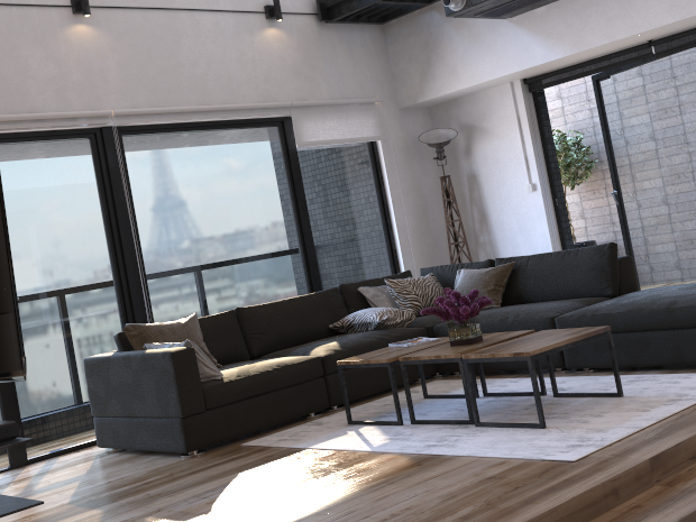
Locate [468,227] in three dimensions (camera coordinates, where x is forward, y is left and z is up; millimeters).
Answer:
(8738, -1042, 295)

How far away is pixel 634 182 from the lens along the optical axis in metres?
8.47

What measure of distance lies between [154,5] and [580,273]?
347cm

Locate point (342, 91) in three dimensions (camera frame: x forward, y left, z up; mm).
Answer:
(8148, 42, 1393)

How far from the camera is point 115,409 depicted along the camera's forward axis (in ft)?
19.0

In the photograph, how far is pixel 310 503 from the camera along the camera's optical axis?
3947mm

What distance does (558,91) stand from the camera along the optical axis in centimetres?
1161

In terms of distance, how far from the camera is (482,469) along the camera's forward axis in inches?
159

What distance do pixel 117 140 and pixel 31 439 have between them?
3.88 m

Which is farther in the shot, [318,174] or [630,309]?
[318,174]

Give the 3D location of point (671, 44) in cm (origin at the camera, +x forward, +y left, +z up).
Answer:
(729, -232, 156)

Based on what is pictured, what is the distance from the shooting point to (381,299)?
23.7ft

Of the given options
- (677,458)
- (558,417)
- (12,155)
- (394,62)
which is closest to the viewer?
(677,458)

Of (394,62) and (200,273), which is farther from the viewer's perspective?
(394,62)

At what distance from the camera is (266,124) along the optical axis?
25.0ft

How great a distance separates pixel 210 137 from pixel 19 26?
1636mm

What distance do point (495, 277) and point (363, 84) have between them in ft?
7.39

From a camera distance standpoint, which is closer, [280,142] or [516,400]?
[516,400]

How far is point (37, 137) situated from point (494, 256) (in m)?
4.05

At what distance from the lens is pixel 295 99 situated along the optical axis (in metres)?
7.78

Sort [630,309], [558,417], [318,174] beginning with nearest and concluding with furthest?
1. [558,417]
2. [630,309]
3. [318,174]

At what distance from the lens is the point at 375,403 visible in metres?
6.06

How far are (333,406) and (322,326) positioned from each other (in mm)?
935
